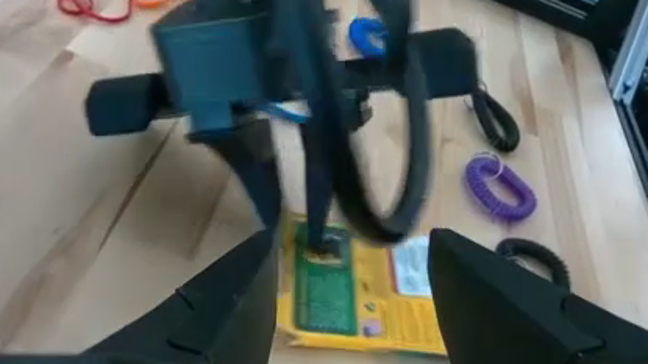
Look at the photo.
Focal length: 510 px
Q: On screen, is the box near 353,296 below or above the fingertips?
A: below
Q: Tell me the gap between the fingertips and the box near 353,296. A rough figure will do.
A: 15 cm
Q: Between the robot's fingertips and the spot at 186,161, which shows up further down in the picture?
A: the robot's fingertips
